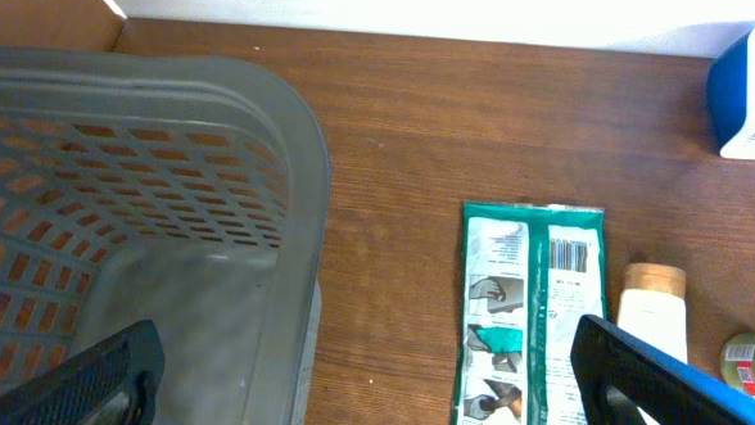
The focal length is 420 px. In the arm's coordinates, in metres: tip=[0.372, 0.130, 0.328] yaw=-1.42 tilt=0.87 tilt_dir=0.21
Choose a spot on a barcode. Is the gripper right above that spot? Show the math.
Barcode: pixel (569, 251)
Going straight down, the gripper lands at: (392, 367)
Error right in the picture ≈ 0.179 m
Error up in the picture ≈ 0.109 m
Picture right, in the arm's axes = (cos(yaw), sin(yaw)) = (cos(-1.42), sin(-1.42)) = (0.150, -0.989)
Picture up, in the arm's axes = (-sin(yaw), cos(yaw)) = (0.989, 0.150)
Move = error right × picture right + error up × picture up = 0.179 × (0.150, -0.989) + 0.109 × (0.989, 0.150) = (0.135, -0.161) m
New position = tip + move = (0.372, 0.130) + (0.135, -0.161) = (0.507, -0.031) m
Length of the move = √(0.135² + (-0.161)²) = 0.210 m
Lined up (within 0.02 m)? 0.210 ≥ 0.02, so no
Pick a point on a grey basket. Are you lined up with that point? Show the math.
Grey basket: pixel (144, 162)
Going straight down, the gripper lands at: (392, 367)
Error right in the picture ≈ -0.158 m
Error up in the picture ≈ 0.120 m
Picture right, in the arm's axes = (cos(yaw), sin(yaw)) = (cos(-1.42), sin(-1.42)) = (0.150, -0.989)
Picture up, in the arm's axes = (-sin(yaw), cos(yaw)) = (0.989, 0.150)
Move = error right × picture right + error up × picture up = -0.158 × (0.150, -0.989) + 0.120 × (0.989, 0.150) = (0.095, 0.174) m
New position = tip + move = (0.372, 0.130) + (0.095, 0.174) = (0.467, 0.304) m
Length of the move = √(0.095² + 0.174²) = 0.198 m
Lined up (within 0.02 m)? 0.198 ≥ 0.02, so no
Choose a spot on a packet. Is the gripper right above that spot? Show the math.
Packet: pixel (536, 257)
Going straight down, the gripper lands at: (392, 367)
Error right in the picture ≈ 0.146 m
Error up in the picture ≈ 0.103 m
Picture right, in the arm's axes = (cos(yaw), sin(yaw)) = (cos(-1.42), sin(-1.42)) = (0.150, -0.989)
Picture up, in the arm's axes = (-sin(yaw), cos(yaw)) = (0.989, 0.150)
Move = error right × picture right + error up × picture up = 0.146 × (0.150, -0.989) + 0.103 × (0.989, 0.150) = (0.124, -0.129) m
New position = tip + move = (0.372, 0.130) + (0.124, -0.129) = (0.496, 0.001) m
Length of the move = √(0.124² + (-0.129)²) = 0.179 m
Lined up (within 0.02 m)? 0.179 ≥ 0.02, so no
